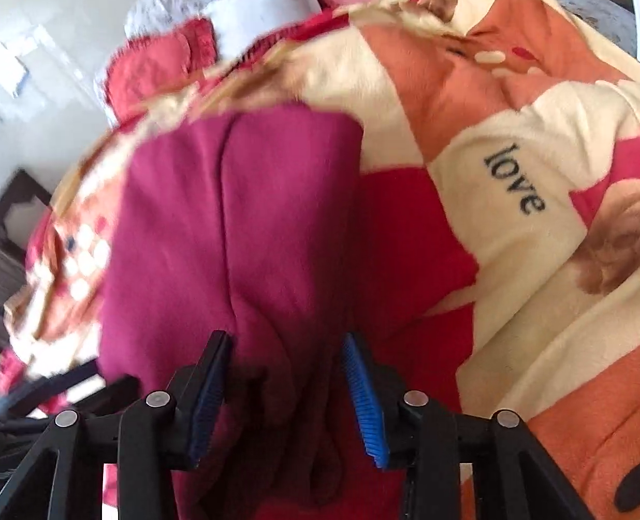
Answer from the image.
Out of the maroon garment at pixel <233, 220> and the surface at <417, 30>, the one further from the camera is the surface at <417, 30>.
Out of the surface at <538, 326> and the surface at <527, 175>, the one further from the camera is the surface at <527, 175>.
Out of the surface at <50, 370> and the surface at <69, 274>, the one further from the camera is the surface at <69, 274>.
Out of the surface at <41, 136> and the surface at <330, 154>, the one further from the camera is the surface at <41, 136>.
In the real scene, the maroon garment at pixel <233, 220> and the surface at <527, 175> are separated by 18 centimeters, point to point.
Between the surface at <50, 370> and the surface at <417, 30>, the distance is 67 centimeters.
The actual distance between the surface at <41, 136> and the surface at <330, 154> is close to 183 centimeters.
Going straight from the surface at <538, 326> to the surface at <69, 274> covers 54 centimeters.
